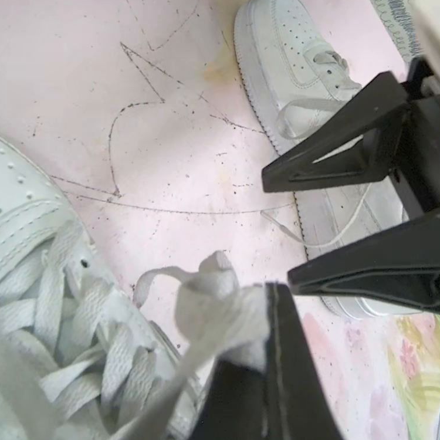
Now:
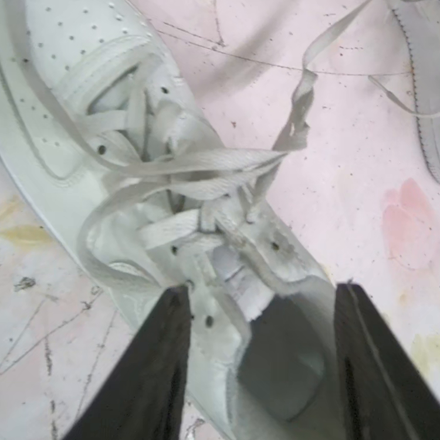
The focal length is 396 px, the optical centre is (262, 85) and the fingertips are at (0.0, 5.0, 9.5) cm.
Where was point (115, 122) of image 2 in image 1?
[20, 316]
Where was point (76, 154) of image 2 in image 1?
out of view
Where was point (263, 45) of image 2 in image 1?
[161, 191]
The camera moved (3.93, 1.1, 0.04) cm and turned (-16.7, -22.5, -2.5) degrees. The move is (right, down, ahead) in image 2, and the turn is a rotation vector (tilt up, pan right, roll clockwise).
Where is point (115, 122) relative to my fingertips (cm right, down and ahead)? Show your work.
Same point in image 1: (20, 316)
Lens distortion: small
With the camera's turn undone = (20, 316) rotated by (16.7, 22.5, 2.5) degrees = (208, 155)
Disparity in x = 208 − 115 = 93 px
Pixels from centre = 208 − 262 = -54 px
Depth = (focal length × move right − pixels from centre × move ahead) / disparity = (396 × 3.93 − (-54) × 0.04) / 93 = (1556.28 − (-2.16)) / 93 = 1558.44 / 93 = 16.8 cm
Right of the camera = (x − centre x) × depth / focal length = (115 − 262) × 16.8 / 396 = -6.2 cm
Down from the camera = (y − centre y) × depth / focal length = (122 − 85) × 16.8 / 396 = 1.6 cm
Offset = (right, down, depth) − fingertips = (-6.2, 1.6, 16.8) − (0.0, 5.0, 9.5) = (-6.2, -3.4, 7.3) cm
Would closing now pinch that exact spot? no
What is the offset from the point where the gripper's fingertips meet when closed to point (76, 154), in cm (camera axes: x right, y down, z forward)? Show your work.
Same point in image 1: out of view, so can't triangulate
Depth ≈ 17.1 cm
Right of the camera ≈ -8.0 cm
Down from the camera ≈ 2.8 cm
Offset = (right, down, depth) − fingertips = (-8.0, 2.8, 17.1) − (0.0, 5.0, 9.5) = (-8.0, -2.2, 7.6) cm
Would closing now pinch that exact spot? no
